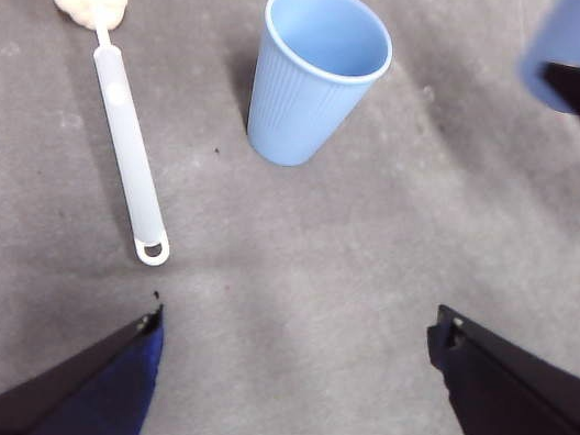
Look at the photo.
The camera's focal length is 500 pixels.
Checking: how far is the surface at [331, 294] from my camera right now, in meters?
The surface at [331, 294] sits about 0.338 m away.

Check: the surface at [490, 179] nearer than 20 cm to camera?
no

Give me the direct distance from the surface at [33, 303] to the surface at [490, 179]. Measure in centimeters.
36.8 cm or so.

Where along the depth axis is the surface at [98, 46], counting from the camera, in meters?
I'd estimate 0.383 m.

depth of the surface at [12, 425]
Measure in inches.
Around 3.0 in.

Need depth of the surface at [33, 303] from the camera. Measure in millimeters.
I'd estimate 278 mm.

